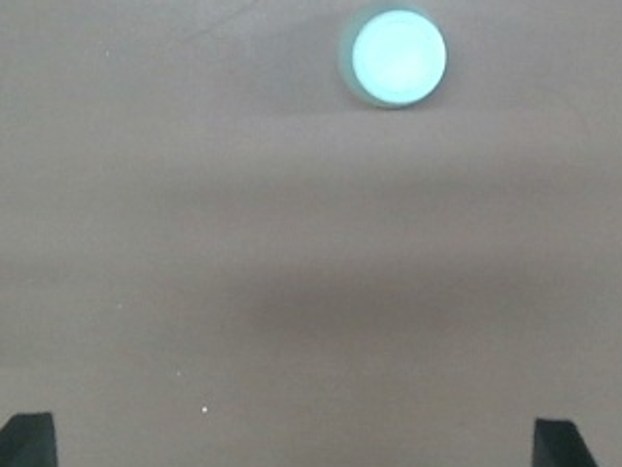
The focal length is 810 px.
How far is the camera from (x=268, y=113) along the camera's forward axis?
1.851 ft

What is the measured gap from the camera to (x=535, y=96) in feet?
1.821

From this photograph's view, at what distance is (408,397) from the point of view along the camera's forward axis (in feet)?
2.005

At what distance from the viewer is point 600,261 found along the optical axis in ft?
1.909

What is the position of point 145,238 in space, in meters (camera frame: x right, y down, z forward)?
(-0.118, 0.003, 0.588)

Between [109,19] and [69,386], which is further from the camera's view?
[69,386]

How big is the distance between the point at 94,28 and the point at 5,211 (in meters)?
0.146

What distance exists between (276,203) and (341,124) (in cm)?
7.3

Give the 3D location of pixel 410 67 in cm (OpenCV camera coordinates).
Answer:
(5.9, -9.9, 47.3)

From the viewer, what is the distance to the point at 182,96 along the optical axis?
56.3cm

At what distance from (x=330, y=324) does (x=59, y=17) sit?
289 mm

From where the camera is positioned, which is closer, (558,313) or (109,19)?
(109,19)

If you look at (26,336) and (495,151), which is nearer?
(495,151)

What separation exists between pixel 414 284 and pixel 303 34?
0.643 feet

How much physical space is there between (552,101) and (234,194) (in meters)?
0.234

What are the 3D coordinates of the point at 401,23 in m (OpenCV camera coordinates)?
(0.054, -0.124, 0.468)

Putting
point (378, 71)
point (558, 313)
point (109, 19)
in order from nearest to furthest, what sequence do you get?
point (378, 71)
point (109, 19)
point (558, 313)

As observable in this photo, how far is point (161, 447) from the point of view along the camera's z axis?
62.6 centimetres

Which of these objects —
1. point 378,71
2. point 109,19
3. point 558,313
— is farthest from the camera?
point 558,313

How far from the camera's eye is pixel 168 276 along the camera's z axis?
23.40 inches

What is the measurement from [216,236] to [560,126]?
25.7 centimetres

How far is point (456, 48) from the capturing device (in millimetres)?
549

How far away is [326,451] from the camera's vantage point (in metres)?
0.623
